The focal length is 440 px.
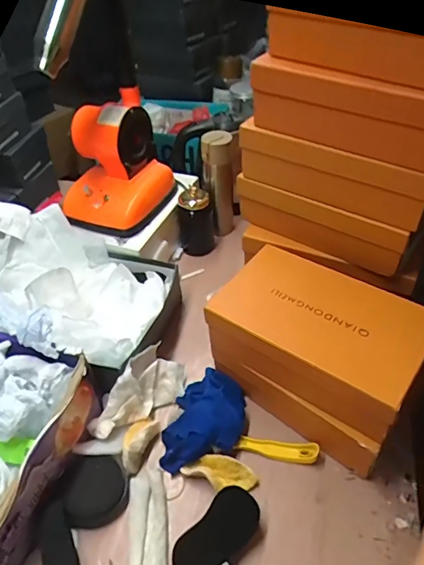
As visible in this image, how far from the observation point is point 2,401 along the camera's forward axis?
57.1cm

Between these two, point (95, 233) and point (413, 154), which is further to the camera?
point (95, 233)

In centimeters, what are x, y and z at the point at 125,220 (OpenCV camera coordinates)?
(-16.8, -12.0, 85.5)

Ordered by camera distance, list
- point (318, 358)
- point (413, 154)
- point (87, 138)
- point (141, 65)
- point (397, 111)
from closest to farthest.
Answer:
1. point (397, 111)
2. point (413, 154)
3. point (318, 358)
4. point (87, 138)
5. point (141, 65)

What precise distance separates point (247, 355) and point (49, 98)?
4.684ft

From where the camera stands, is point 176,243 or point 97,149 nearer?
point 97,149

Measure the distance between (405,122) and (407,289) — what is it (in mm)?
279

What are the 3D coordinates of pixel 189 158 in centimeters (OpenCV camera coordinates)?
(-5.5, -30.8, 109.5)

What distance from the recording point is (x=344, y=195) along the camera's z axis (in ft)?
2.02

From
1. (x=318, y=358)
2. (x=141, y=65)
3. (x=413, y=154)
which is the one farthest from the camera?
(x=141, y=65)

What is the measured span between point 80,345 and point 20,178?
58.5cm

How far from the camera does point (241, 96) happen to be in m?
1.17

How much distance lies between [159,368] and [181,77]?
82.2cm

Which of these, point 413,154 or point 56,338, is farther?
point 56,338

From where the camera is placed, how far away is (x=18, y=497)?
51.7 centimetres

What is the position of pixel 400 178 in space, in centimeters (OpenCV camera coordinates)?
(23.2, -12.8, 54.4)

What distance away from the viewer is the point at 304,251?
722mm

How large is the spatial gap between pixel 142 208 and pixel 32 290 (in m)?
0.28

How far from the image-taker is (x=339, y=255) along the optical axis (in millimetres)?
684

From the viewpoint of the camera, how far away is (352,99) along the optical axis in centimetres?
53.3

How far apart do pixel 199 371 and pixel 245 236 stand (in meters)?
0.24

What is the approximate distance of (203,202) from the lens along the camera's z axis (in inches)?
35.52

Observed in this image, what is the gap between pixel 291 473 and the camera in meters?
0.64
